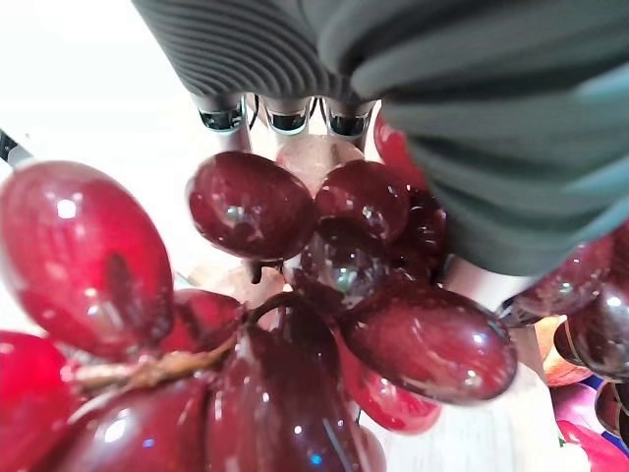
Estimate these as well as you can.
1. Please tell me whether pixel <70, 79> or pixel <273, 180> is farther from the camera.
Pixel <70, 79> is further.
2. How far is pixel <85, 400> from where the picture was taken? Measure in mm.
Maybe 67 millimetres.
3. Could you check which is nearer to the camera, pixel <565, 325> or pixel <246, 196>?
pixel <246, 196>
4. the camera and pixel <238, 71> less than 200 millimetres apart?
yes
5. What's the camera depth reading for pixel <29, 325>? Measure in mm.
About 86 millimetres.
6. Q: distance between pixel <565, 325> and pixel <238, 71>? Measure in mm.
About 124 millimetres apart.
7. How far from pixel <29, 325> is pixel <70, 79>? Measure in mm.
Estimated: 125 millimetres.
